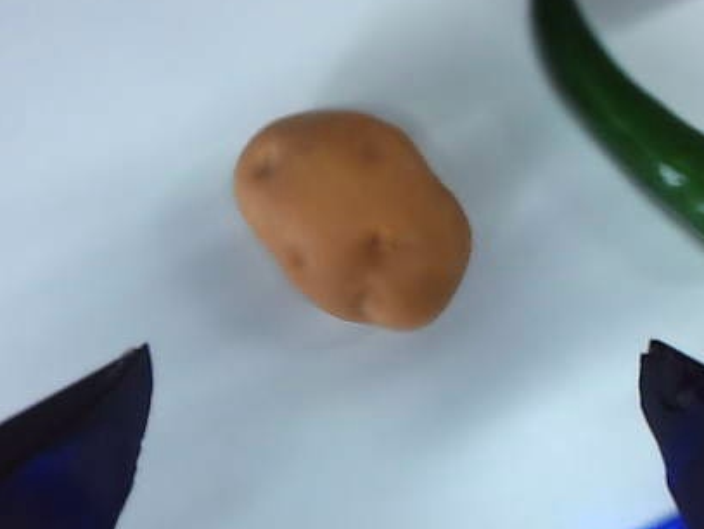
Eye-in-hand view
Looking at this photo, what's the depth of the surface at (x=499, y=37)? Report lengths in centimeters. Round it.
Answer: The camera is 32 cm from the surface at (x=499, y=37).
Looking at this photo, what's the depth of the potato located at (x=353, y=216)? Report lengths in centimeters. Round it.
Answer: The camera is 25 cm from the potato located at (x=353, y=216).
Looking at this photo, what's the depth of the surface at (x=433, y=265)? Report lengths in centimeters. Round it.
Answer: The camera is 25 cm from the surface at (x=433, y=265).
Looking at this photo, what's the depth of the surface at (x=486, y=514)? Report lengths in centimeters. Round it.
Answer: The camera is 30 cm from the surface at (x=486, y=514).
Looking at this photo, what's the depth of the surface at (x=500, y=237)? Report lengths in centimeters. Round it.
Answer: The camera is 31 cm from the surface at (x=500, y=237).
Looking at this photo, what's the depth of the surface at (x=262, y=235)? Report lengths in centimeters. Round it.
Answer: The camera is 27 cm from the surface at (x=262, y=235).
